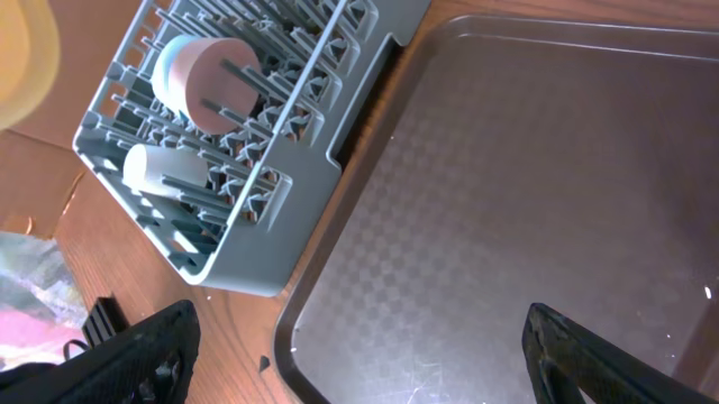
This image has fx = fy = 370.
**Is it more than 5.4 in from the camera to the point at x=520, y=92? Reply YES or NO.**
YES

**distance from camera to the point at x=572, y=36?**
30 cm

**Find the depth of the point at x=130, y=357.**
7 cm

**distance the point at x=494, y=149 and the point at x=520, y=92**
6 cm

